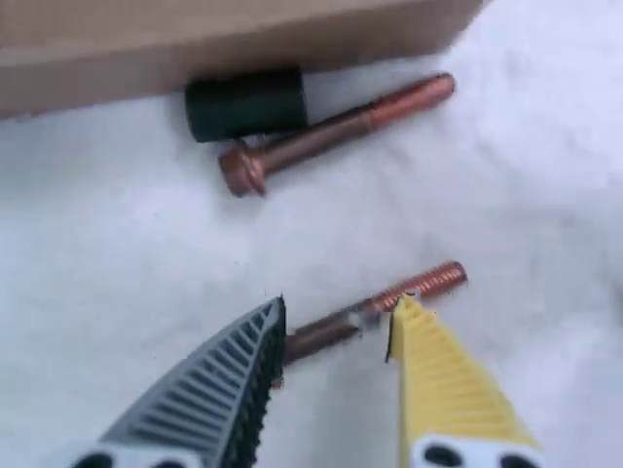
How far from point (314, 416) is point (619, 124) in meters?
0.191

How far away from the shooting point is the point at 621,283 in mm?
204

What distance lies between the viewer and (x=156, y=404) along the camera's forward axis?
0.090 meters

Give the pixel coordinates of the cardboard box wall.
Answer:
(194, 49)

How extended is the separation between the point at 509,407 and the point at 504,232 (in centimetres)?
11.6

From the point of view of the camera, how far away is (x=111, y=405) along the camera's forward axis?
0.159 m

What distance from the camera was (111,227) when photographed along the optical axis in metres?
0.161

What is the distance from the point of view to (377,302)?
0.560 ft

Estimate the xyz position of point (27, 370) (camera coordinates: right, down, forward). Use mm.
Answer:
(-99, 47, 154)

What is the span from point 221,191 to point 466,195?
0.101 metres

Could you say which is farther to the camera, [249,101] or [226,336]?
[249,101]

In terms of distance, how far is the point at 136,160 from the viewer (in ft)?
0.536

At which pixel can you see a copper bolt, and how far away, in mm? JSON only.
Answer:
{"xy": [428, 281], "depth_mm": 175}

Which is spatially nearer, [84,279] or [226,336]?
[226,336]

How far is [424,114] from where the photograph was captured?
0.181m

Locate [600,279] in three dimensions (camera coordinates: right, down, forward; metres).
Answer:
(0.132, 0.021, 0.201)

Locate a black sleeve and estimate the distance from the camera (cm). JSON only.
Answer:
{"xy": [244, 101], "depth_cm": 16.1}

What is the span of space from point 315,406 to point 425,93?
127 mm

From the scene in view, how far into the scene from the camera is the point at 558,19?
20.1cm
